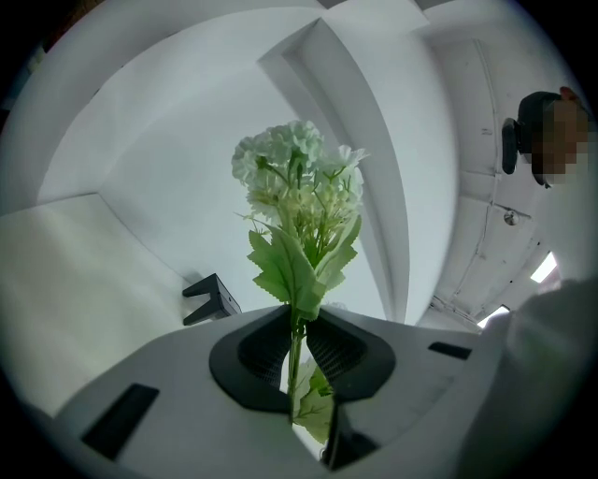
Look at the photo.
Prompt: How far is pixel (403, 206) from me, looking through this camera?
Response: 46.1 cm.

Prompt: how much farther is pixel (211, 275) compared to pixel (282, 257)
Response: 23.8 cm.

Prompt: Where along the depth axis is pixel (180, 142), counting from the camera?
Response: 24.0 cm.

